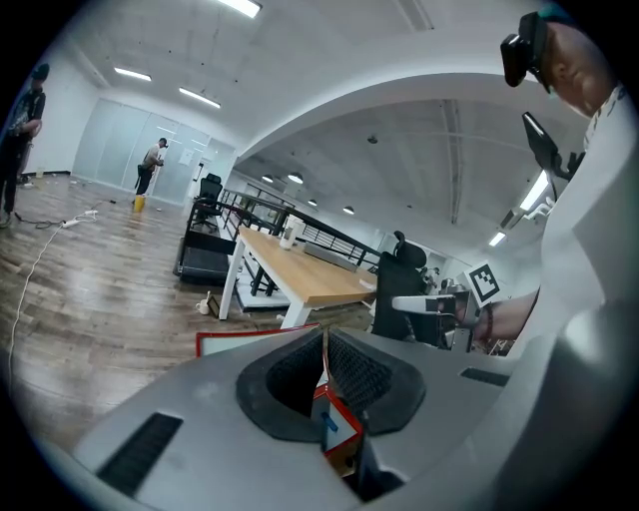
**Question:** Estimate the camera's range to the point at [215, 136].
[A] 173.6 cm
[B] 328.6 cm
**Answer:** B

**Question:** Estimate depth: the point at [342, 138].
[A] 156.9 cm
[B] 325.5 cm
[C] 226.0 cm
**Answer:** B

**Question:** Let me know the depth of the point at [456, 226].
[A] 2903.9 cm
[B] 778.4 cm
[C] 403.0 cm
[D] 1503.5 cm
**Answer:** C

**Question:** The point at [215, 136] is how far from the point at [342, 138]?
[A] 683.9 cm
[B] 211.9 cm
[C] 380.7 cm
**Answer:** C

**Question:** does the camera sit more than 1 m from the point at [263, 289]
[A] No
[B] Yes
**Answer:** B

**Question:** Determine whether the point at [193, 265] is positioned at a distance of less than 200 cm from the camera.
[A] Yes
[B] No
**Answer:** A

